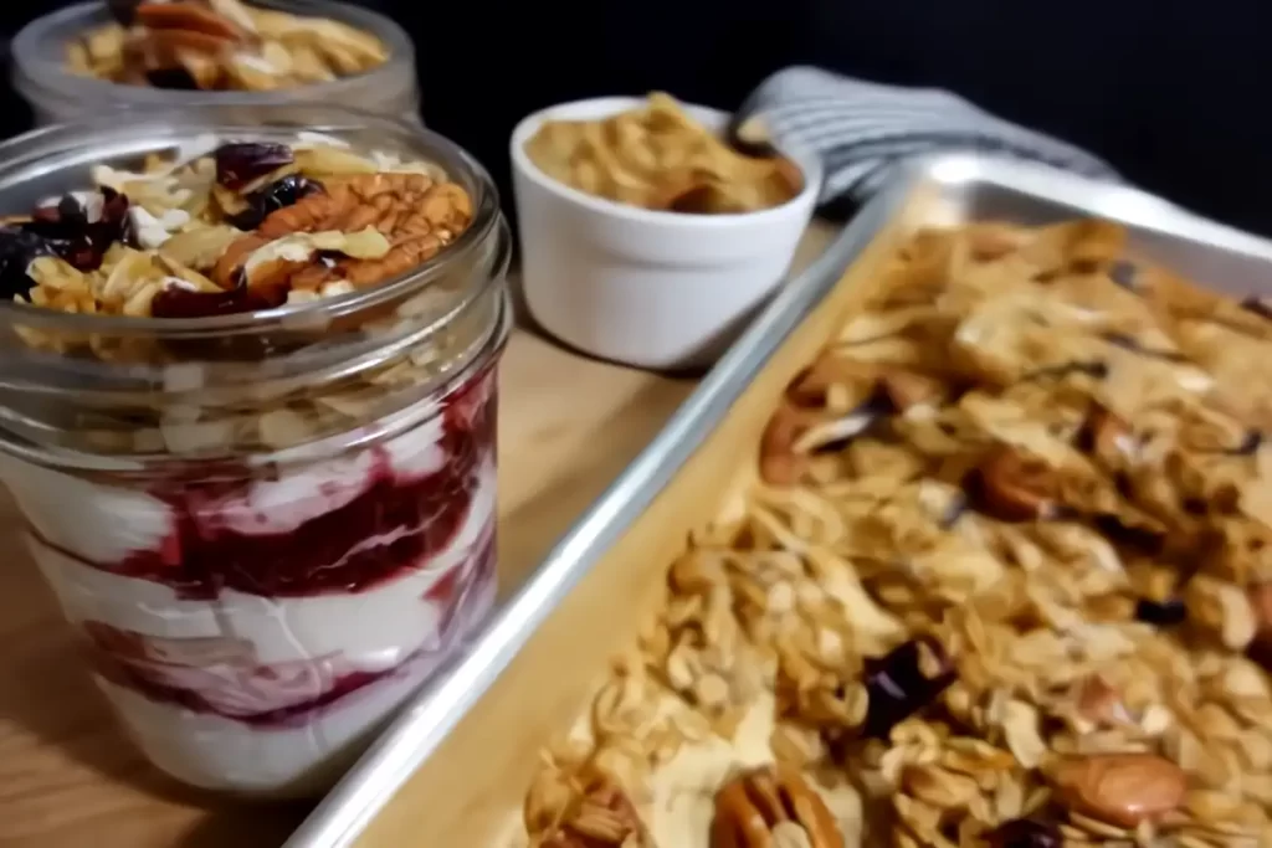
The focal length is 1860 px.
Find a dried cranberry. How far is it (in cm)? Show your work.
Pixel: (210, 302)
Opposite edges: (150, 306), (281, 299)
Span in pixels = √((281 − 150)² + (306 − 299)²) = 131 px
Actual span ≈ 1.9 cm
Distance from the camera = focal length × actual span ÷ span in pixels = 1860 × 1.9 ÷ 131 = 27.0 cm
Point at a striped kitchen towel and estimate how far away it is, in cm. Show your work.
Pixel: (886, 128)
Opposite edges: (737, 113), (1114, 174)
Span in pixels = √((1114 − 737)² + (174 − 113)²) = 382 px
Actual span ≈ 10.6 cm
Distance from the camera = focal length × actual span ÷ span in pixels = 1860 × 10.6 ÷ 382 = 51.6 cm
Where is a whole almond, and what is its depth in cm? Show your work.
Pixel: (1119, 787)
Opposite edges: (1053, 782), (1185, 790)
Span in pixels = √((1185 − 1053)² + (790 − 782)²) = 132 px
Actual span ≈ 2.3 cm
Distance from the camera = focal length × actual span ÷ span in pixels = 1860 × 2.3 ÷ 132 = 32.4 cm
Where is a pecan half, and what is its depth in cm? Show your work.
Pixel: (384, 211)
Opposite edges: (260, 234), (471, 209)
Span in pixels = √((471 − 260)² + (234 − 209)²) = 212 px
Actual span ≈ 3.4 cm
Distance from the camera = focal length × actual span ÷ span in pixels = 1860 × 3.4 ÷ 212 = 29.8 cm
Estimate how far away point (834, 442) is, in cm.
41.6
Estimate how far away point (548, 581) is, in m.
0.332
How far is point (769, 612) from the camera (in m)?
0.362
